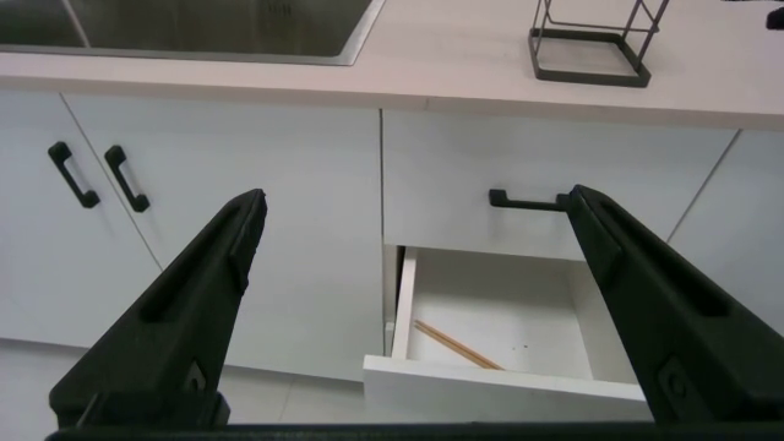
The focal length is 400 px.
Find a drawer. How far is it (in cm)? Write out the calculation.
Pixel: (456, 154)
Endpoints: (383, 179), (694, 197)
Size in the image = √((694 − 383)² + (197 − 179)²) = 312 px
Real size ≈ 36.2 cm
Depth = focal length × real size / size in the image = 400 × 36.2 / 312 = 46.4 cm
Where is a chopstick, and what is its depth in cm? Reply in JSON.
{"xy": [469, 354], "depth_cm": 61.6}
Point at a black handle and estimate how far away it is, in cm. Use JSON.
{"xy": [115, 154], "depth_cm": 49.4}
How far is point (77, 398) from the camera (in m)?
0.063
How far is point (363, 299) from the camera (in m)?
0.641
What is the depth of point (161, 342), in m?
0.073
